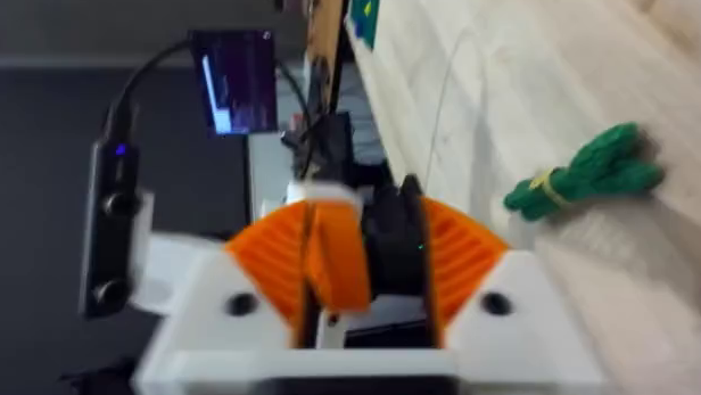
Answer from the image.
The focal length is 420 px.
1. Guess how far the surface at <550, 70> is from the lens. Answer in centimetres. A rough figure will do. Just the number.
27
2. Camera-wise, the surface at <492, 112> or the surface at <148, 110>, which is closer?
surface at <492, 112>
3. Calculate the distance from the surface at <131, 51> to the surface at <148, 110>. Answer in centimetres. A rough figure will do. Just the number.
46
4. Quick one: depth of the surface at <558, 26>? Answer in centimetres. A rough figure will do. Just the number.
26
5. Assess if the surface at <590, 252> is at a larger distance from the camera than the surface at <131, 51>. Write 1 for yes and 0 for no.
0
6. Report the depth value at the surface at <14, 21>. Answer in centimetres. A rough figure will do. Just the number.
277
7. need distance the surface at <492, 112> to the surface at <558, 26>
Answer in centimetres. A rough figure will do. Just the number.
9
